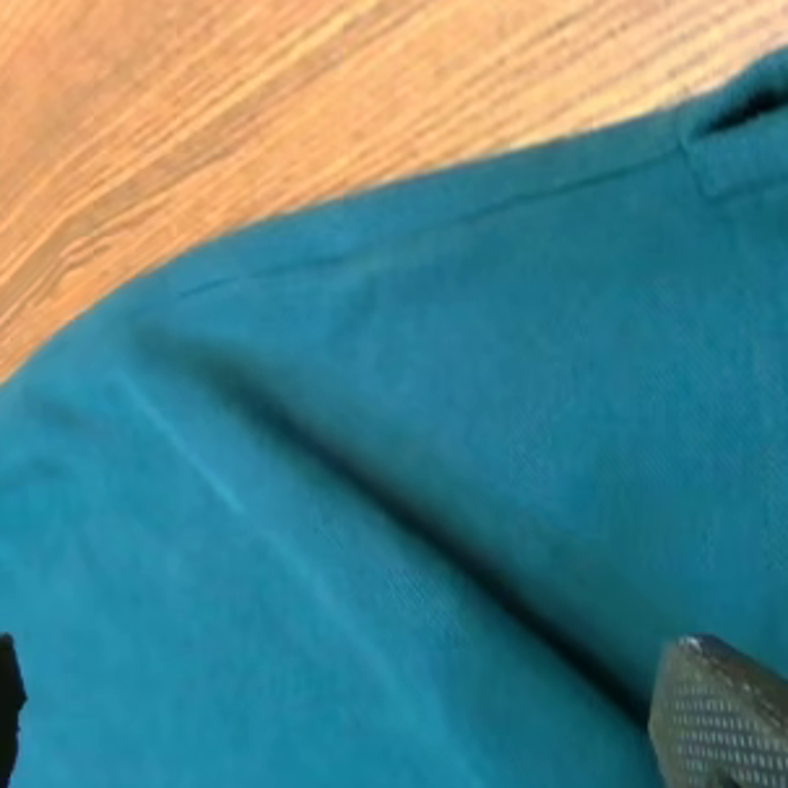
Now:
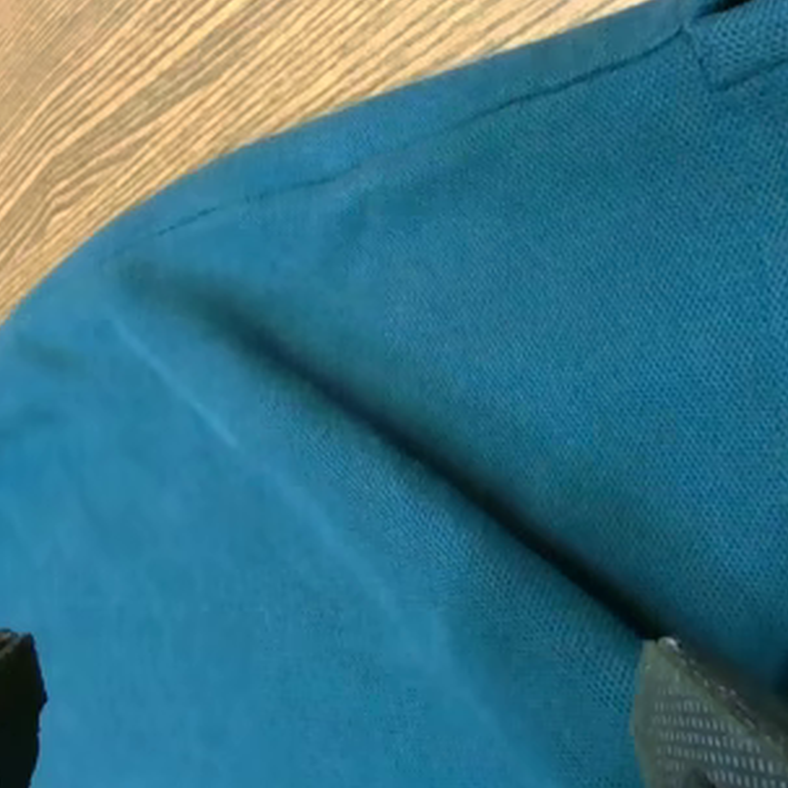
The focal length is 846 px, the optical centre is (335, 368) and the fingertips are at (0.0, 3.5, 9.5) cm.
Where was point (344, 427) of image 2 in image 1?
[349, 500]
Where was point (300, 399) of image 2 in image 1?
[306, 470]
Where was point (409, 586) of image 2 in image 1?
[407, 659]
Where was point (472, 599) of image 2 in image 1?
[468, 675]
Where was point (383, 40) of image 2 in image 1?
[396, 129]
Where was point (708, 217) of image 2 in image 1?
[703, 319]
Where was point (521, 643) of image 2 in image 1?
[515, 722]
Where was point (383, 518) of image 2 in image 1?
[385, 591]
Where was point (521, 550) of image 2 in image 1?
[518, 628]
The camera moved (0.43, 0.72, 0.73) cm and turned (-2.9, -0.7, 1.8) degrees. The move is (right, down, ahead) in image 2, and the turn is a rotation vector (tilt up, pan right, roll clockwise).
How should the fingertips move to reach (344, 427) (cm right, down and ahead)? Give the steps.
In image 1: (349, 500)
Lens distortion: small
Without the rotation = (349, 500) rotated by (2.9, 0.7, -1.8) degrees = (363, 456)
Parallax in y = 456 − 427 = 29 px
Pixels from centre = 456 − 368 = 88 px
Depth = (focal length × move down − pixels from centre × move ahead) / parallax = (846 × 0.72 − 88 × 0.73) / 29 = (609.12 − 64.24) / 29 = 544.88 / 29 = 18.8 cm
Right of the camera = (x − centre x) × depth / focal length = (344 − 335) × 18.8 / 846 = 0.2 cm
Down from the camera = (y − centre y) × depth / focal length = (427 − 368) × 18.8 / 846 = 1.3 cm
Offset = (right, down, depth) − fingertips = (0.2, 1.3, 18.8) − (0.0, 3.5, 9.5) = (0.2, -2.2, 9.3) cm
Between the fingers? no
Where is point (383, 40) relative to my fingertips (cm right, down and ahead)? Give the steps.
In image 1: (396, 129)
Lens distortion: small
Without the rotation = (396, 129) rotated by (2.9, 0.7, -1.8) degrees = (399, 80)
Parallax in y = 80 − 40 = 40 px
Pixels from centre = 80 − 368 = -288 px
Depth = (focal length × move down − pixels from centre × move ahead) / parallax = (846 × 0.72 − (-288) × 0.73) / 40 = (609.12 − (-210.24)) / 40 = 819.36 / 40 = 20.5 cm
Right of the camera = (x − centre x) × depth / focal length = (383 − 335) × 20.5 / 846 = 1.2 cm
Down from the camera = (y − centre y) × depth / focal length = (40 − 368) × 20.5 / 846 = -7.9 cm
Offset = (right, down, depth) − fingertips = (1.2, -7.9, 20.5) − (0.0, 3.5, 9.5) = (1.2, -11.4, 11.0) cm
Between the fingers? no
